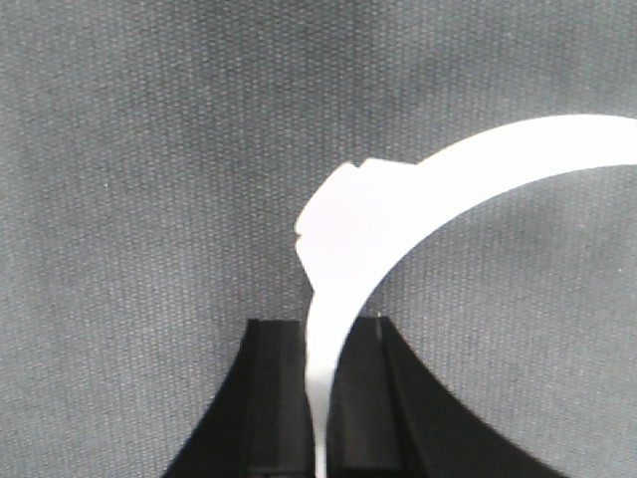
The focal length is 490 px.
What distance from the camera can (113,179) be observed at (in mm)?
167

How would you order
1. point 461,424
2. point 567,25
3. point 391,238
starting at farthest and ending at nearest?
1. point 567,25
2. point 391,238
3. point 461,424

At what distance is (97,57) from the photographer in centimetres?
15.7

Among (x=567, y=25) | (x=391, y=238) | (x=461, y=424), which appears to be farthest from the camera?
(x=567, y=25)

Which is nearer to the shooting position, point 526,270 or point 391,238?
point 391,238

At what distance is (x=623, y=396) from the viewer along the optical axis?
0.573 ft

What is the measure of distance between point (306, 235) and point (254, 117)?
62 millimetres

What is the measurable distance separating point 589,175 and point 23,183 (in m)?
0.18

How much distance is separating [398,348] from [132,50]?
0.12 meters

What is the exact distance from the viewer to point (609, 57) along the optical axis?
154 mm

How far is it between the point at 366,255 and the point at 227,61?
0.276 feet

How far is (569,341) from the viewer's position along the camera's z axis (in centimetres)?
17.1

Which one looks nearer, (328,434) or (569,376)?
(328,434)

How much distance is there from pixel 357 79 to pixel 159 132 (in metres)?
0.07

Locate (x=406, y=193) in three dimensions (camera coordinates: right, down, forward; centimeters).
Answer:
(2.0, -0.7, 10.9)

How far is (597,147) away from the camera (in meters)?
0.12

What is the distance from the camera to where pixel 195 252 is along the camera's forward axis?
0.17 meters

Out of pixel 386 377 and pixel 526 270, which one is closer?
pixel 386 377

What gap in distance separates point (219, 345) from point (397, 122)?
0.10m

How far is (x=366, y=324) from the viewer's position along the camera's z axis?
11.0cm

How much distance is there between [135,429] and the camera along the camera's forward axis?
19.0cm

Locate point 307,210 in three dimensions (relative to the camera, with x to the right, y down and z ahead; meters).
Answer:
(-0.003, -0.003, 0.119)

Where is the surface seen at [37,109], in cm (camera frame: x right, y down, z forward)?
(-9.1, -3.7, 16.1)
